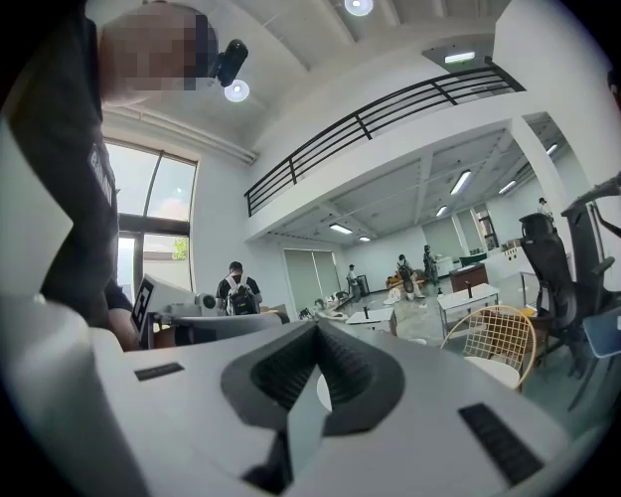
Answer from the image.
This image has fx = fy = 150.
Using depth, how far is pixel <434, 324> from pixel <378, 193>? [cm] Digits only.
295.0

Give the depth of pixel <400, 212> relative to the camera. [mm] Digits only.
4414

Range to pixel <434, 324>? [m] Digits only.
2.175

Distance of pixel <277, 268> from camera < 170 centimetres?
no

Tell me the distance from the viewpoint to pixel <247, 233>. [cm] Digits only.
331.4

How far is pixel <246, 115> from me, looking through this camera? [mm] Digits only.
3046

